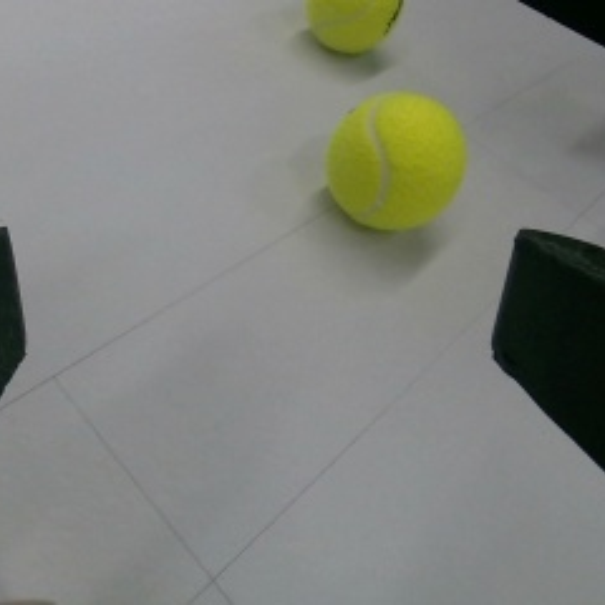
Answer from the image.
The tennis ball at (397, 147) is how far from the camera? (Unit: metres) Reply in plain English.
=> The camera sees the tennis ball at (397, 147) at a depth of 0.241 metres.
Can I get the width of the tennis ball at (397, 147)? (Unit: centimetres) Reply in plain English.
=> In reality, the tennis ball at (397, 147) is 6.3 centimetres wide.
